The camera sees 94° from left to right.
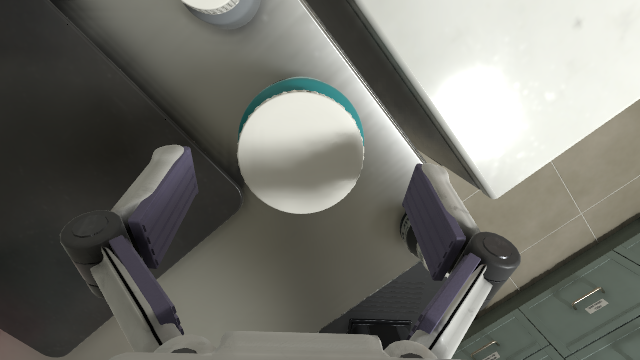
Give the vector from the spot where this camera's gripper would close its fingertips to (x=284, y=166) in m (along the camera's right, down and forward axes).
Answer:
(-0.013, -0.006, 0.034)

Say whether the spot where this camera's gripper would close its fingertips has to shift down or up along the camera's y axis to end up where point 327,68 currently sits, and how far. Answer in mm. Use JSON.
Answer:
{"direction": "up", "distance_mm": 97}

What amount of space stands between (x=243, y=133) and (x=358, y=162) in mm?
66

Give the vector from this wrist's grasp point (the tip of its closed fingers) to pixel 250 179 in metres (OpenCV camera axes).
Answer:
(-0.033, 0.001, 0.035)

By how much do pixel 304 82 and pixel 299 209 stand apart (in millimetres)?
77

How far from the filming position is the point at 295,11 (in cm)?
25.0

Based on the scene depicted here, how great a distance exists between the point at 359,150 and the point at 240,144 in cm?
6.6

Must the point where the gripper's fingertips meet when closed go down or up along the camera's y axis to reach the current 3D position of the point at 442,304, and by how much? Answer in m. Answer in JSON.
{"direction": "down", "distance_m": 0.034}

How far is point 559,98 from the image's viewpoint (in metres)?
0.286

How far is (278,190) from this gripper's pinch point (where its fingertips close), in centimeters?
4.3

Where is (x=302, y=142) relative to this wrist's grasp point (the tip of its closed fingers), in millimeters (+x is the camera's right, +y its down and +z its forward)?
(-3, -19, 29)

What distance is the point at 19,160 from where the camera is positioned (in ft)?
0.840

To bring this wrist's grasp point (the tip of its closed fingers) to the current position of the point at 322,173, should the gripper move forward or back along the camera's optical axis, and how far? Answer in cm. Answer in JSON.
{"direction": "forward", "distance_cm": 3.6}

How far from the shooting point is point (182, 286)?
0.335 m

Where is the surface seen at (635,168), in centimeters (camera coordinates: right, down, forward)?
(132.3, -4.8, 125.6)

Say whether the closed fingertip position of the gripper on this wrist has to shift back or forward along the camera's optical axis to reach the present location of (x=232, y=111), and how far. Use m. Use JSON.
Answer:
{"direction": "forward", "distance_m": 0.138}

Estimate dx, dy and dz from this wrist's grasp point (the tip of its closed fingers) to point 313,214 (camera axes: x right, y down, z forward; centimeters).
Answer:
(0.0, 3.8, 17.7)

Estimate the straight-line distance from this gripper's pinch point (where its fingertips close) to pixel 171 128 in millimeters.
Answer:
172

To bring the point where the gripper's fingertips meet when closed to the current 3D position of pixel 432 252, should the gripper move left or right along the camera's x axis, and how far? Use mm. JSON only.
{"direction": "right", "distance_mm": 49}

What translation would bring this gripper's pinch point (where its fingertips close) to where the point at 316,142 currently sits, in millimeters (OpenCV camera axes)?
(5, -19, 30)
